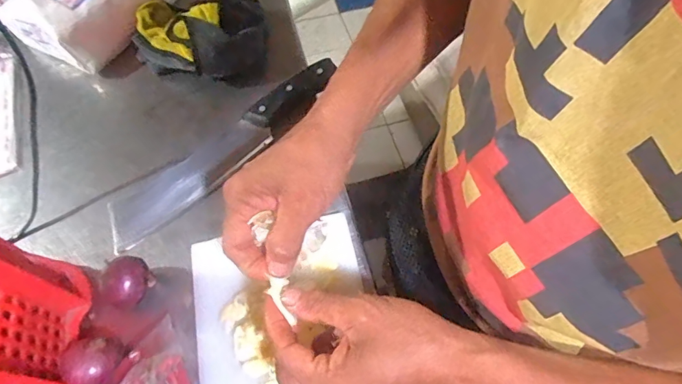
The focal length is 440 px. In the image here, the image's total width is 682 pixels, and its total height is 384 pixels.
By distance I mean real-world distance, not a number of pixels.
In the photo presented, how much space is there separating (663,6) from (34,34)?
63.9cm

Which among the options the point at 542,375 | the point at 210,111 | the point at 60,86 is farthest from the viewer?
the point at 60,86

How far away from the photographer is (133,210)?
446 mm

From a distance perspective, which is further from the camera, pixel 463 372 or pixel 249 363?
pixel 249 363

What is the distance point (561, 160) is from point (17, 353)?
392mm

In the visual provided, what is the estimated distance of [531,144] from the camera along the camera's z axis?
25.3 centimetres

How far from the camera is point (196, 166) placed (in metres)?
0.468

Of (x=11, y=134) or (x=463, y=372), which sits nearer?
(x=463, y=372)

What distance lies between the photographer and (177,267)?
42.6cm

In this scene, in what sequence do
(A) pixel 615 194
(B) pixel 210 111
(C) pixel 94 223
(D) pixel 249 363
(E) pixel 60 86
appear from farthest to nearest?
1. (E) pixel 60 86
2. (B) pixel 210 111
3. (C) pixel 94 223
4. (D) pixel 249 363
5. (A) pixel 615 194

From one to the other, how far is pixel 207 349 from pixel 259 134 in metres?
0.224

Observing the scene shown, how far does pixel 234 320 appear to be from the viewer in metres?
0.377

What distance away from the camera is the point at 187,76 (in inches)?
20.81

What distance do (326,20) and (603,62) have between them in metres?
1.643

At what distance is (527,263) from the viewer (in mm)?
274

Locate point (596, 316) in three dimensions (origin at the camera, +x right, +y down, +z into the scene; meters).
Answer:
(0.146, 0.071, 0.250)

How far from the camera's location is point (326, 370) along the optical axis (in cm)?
26.5

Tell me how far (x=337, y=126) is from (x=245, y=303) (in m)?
0.178

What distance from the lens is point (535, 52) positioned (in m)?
0.230

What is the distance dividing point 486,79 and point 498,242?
108mm

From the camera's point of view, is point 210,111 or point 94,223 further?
point 210,111

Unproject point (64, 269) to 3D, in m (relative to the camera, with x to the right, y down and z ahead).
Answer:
(-0.248, 0.069, 0.391)

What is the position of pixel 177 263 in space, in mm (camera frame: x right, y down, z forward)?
(-161, 70, 429)
